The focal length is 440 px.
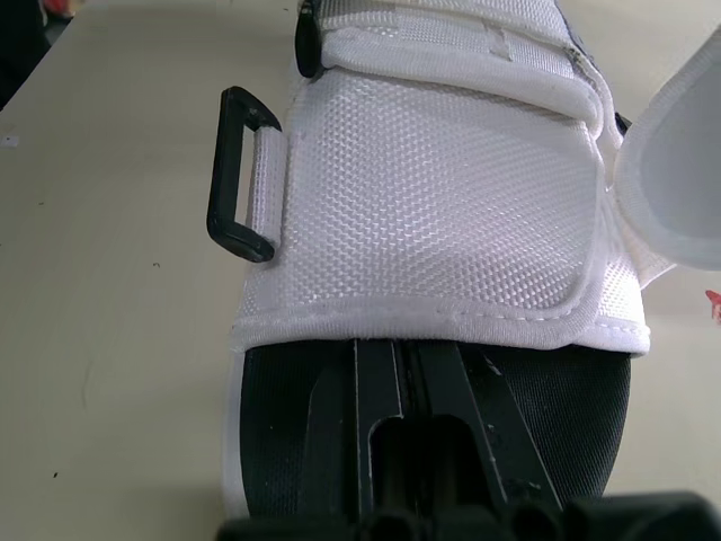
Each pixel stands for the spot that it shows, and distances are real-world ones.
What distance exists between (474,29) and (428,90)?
0.018 m

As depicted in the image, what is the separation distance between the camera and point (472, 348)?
0.071 metres

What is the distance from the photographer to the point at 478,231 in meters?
0.078

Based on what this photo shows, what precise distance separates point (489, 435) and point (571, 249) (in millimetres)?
42

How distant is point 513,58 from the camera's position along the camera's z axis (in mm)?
90

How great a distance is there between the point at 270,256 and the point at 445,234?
0.030 meters

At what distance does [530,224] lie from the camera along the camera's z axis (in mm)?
84

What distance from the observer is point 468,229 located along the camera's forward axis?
7.8 cm

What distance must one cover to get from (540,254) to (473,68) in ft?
0.130

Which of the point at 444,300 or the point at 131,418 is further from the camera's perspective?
the point at 131,418

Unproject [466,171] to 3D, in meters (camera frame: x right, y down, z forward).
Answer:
(0.020, -0.019, 0.085)

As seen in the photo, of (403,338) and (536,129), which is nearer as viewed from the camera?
(403,338)

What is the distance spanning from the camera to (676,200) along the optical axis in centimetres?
9.2

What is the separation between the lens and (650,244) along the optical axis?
95mm

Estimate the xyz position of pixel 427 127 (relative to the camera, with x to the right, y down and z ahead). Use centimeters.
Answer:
(1.3, -2.9, 8.7)

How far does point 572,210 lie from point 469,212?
0.075 feet

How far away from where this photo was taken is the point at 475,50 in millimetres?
89

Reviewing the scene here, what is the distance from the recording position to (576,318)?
0.076m

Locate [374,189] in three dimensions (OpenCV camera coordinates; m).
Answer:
(0.002, -0.016, 0.084)

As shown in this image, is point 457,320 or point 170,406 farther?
point 170,406
